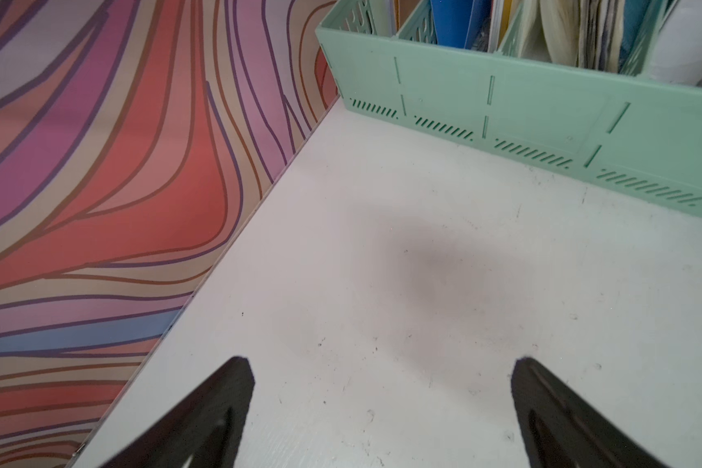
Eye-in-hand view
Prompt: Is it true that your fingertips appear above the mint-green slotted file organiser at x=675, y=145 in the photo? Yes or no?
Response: No.

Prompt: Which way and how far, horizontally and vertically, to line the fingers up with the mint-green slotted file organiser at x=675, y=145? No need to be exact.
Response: Jog 19 cm right and 5 cm up.

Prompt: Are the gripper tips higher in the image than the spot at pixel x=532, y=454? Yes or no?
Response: Yes.

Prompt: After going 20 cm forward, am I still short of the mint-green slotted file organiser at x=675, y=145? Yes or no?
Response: no

